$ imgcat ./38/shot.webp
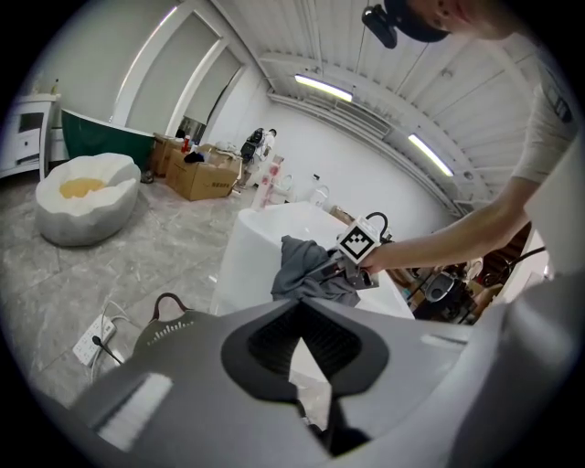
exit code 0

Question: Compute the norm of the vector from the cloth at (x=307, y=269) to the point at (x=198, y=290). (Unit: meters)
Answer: 0.68 metres

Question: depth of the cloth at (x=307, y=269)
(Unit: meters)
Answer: 0.31 metres

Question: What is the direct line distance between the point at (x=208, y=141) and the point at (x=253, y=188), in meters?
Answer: 1.54 metres

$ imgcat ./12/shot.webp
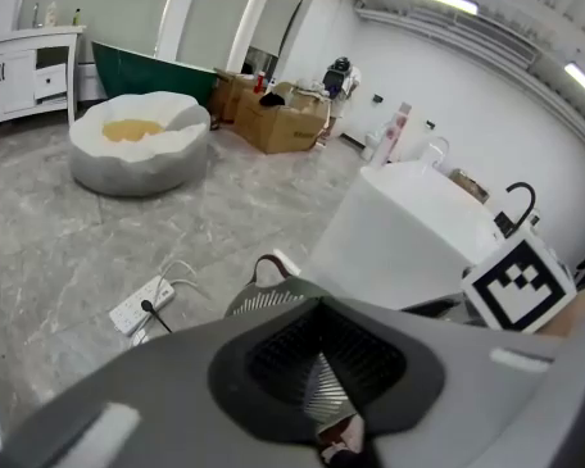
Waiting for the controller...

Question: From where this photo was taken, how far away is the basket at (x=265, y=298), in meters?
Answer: 0.51 metres

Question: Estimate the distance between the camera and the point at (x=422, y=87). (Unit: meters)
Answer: 2.26 metres

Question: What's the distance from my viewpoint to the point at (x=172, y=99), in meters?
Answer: 1.05 metres

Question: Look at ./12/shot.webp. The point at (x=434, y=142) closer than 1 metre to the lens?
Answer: No

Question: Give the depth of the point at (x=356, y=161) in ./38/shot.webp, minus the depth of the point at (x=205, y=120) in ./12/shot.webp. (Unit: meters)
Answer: 2.06 metres

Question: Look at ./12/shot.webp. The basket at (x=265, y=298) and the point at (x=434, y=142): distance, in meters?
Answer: 3.61 metres

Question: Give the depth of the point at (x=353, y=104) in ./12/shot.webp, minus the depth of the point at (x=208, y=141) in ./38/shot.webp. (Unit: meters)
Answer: 0.95 metres

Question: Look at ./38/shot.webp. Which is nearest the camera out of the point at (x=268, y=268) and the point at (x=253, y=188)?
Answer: The point at (x=268, y=268)

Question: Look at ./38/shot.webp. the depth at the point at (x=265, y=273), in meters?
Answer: 0.38 metres

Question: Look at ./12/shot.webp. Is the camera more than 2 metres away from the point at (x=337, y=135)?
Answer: Yes

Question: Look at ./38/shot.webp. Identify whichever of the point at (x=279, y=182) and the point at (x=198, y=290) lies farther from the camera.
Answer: The point at (x=279, y=182)

